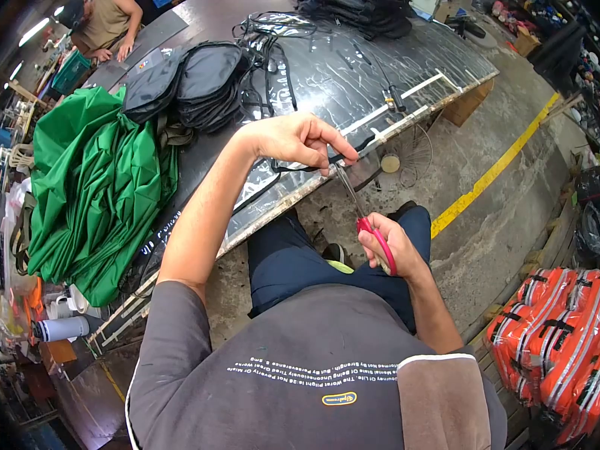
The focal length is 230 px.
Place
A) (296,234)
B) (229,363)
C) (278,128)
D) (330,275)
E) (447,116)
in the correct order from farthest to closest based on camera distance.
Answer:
(447,116)
(296,234)
(330,275)
(278,128)
(229,363)

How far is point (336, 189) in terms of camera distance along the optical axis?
49.99 inches

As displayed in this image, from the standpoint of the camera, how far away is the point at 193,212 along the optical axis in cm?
30.5

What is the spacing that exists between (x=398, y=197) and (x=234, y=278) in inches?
41.63

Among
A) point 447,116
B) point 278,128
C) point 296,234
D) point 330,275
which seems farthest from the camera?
point 447,116

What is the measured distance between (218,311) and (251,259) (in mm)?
869

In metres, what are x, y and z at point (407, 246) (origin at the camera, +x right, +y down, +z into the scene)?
(0.173, 0.034, 0.343)

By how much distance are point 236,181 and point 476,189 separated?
155.0cm

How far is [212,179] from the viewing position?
30.2 centimetres

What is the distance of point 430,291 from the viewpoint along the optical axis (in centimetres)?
33.4

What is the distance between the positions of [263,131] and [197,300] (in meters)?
0.258

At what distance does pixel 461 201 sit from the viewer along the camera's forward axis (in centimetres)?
117.1

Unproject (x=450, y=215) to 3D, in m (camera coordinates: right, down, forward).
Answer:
(0.902, -0.060, 1.176)

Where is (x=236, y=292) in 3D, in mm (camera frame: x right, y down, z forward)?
(-371, 392, 1271)

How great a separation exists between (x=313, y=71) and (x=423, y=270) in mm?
607

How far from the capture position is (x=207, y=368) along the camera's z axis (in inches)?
8.19

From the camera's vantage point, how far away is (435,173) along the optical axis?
123.1cm

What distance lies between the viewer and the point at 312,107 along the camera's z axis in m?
0.560

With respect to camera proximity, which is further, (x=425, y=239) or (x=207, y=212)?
(x=425, y=239)

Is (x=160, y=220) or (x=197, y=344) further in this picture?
(x=160, y=220)

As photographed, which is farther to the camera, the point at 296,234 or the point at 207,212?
the point at 296,234

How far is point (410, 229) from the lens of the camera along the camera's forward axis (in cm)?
62.1

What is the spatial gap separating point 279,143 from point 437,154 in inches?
54.18
